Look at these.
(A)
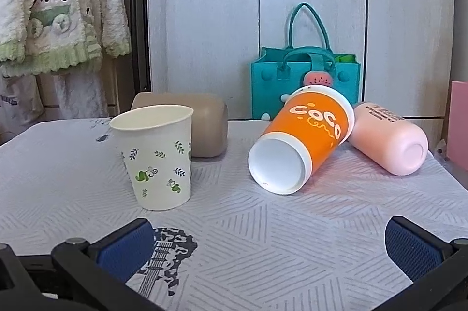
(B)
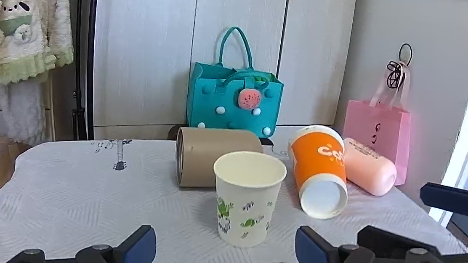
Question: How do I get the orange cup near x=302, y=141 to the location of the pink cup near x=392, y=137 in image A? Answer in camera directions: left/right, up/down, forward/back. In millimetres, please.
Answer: 97 millimeters to the right; 4 millimeters up; 33 millimeters forward

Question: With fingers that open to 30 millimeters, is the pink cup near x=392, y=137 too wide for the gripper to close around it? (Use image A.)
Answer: yep

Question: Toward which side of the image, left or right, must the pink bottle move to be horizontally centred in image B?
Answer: left

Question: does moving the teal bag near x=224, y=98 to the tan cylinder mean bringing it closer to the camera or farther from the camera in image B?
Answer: closer

